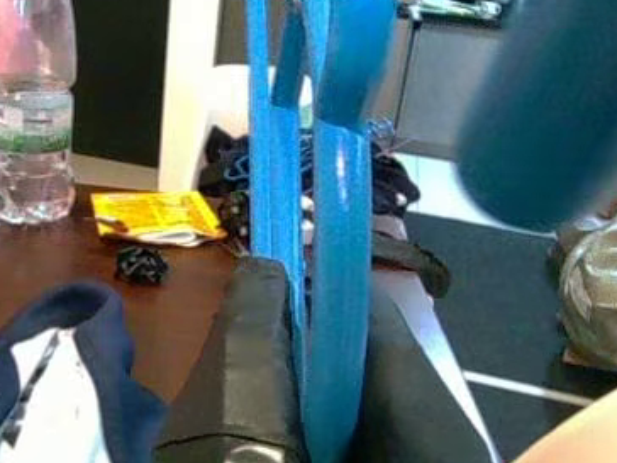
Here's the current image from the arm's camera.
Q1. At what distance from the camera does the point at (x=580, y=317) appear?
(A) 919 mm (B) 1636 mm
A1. B

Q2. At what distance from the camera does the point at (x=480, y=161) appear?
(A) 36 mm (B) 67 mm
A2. B

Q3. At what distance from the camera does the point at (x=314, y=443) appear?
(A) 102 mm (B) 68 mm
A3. B

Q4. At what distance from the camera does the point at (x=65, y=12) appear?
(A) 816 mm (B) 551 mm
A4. B

